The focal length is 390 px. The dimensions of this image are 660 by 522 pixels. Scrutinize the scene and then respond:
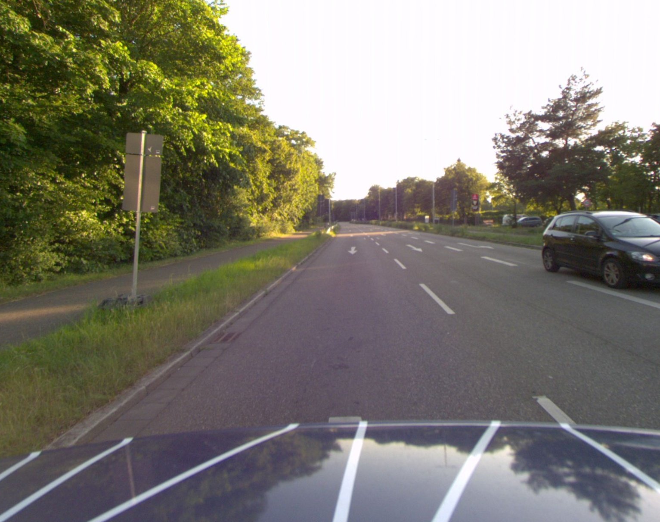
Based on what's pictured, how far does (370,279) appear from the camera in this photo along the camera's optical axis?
35.9ft

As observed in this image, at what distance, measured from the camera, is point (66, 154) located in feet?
34.4

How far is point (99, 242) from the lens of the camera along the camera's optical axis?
1237 cm

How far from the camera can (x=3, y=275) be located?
943 cm

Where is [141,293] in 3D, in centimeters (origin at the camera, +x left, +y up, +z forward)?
(420, -70, 941)

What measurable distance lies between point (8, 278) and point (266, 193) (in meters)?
20.8

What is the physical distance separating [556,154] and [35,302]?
129 feet

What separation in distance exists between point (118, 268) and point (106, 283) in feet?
9.40

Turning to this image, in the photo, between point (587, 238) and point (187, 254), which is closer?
point (587, 238)

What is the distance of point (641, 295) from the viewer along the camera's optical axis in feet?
23.9

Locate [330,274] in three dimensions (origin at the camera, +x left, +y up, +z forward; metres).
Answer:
(-0.08, -0.38, 12.29)

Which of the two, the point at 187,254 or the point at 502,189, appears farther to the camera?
the point at 502,189

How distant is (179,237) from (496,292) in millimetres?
13808

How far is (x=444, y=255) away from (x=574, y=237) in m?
7.51

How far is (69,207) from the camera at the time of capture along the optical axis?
442 inches

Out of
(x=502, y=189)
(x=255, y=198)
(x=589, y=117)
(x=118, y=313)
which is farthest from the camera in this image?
(x=502, y=189)

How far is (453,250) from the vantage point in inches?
729

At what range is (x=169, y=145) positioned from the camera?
14.7 metres

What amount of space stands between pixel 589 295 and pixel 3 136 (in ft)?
40.4

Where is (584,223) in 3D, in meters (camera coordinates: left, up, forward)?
(-5.97, 0.85, 8.58)

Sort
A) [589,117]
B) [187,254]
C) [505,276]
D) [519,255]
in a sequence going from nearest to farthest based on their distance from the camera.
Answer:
[505,276], [519,255], [187,254], [589,117]

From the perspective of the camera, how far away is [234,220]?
2296 cm

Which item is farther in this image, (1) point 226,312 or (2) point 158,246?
(2) point 158,246
